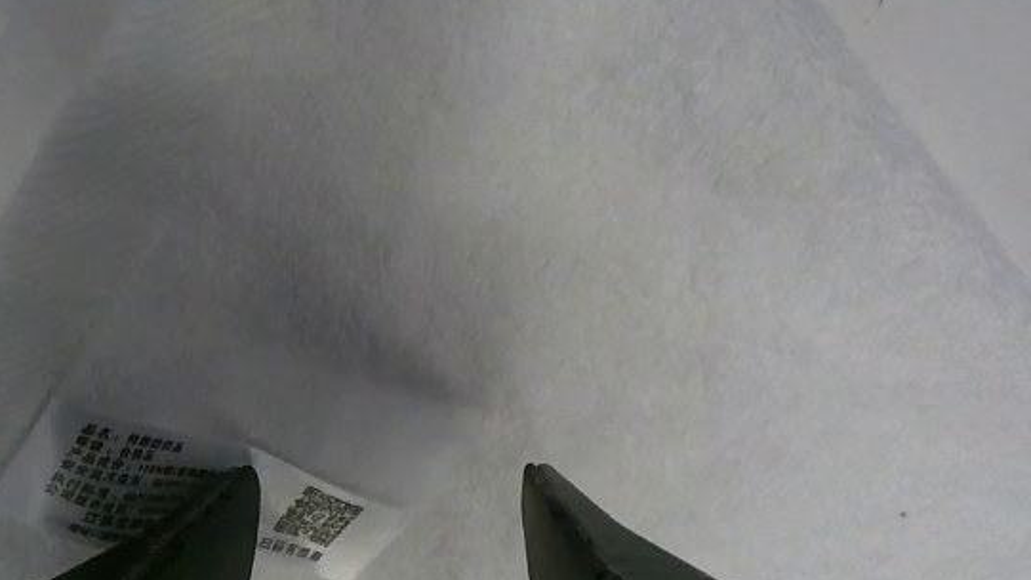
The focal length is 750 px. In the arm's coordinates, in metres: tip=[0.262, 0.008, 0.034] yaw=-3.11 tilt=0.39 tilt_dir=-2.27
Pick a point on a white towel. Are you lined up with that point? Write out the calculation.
White towel: pixel (538, 163)
Spot straight below the gripper: (368, 406)
Offset right in the picture ≈ 0.036 m
Offset up in the picture ≈ 0.053 m
Picture right, in the arm's axes = (cos(yaw), sin(yaw)) = (cos(-3.11), sin(-3.11)) = (-1.000, -0.032)
Picture up, in the arm's axes = (-sin(yaw), cos(yaw)) = (0.032, -1.000)
Move = offset right · picture right + offset up · picture up = 0.036 · (-1.000, -0.032) + 0.053 · (0.032, -1.000) = (-0.034, -0.054) m
Goal = tip + move = (0.262, 0.008) + (-0.034, -0.054) = (0.228, -0.046) m
Distance to move = √((-0.034)² + (-0.054)²) = 0.064 m
Lined up (within 0.02 m)? 0.064 ≥ 0.02, so no
